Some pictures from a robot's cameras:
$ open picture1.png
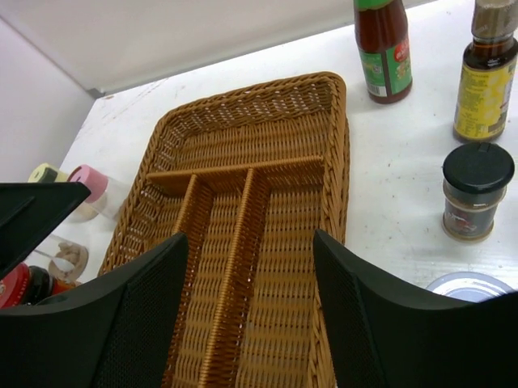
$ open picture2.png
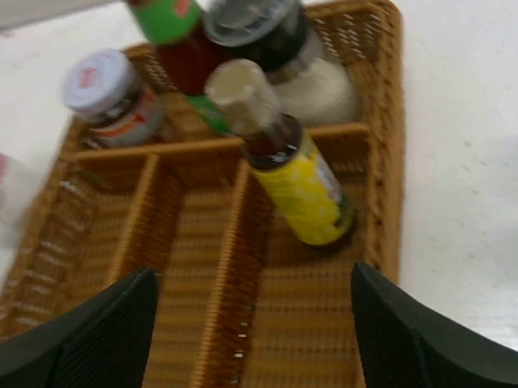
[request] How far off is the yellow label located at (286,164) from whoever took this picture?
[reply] Approximately 26.3 cm
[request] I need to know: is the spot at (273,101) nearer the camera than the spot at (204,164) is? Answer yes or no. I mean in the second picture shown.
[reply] Yes
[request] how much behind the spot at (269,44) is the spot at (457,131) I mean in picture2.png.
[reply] Approximately 6.5 cm
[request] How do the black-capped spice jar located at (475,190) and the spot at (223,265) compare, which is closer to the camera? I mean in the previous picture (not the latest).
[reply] The black-capped spice jar located at (475,190)
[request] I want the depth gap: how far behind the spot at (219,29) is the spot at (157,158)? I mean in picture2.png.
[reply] Approximately 8.5 cm
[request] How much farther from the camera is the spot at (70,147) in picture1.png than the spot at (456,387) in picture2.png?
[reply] 73.6 cm
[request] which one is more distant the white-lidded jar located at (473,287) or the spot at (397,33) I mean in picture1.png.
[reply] The spot at (397,33)
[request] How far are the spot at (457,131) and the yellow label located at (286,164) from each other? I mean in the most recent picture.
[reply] Approximately 16.5 cm
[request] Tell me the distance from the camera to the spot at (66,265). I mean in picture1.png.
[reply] Approximately 48.5 cm
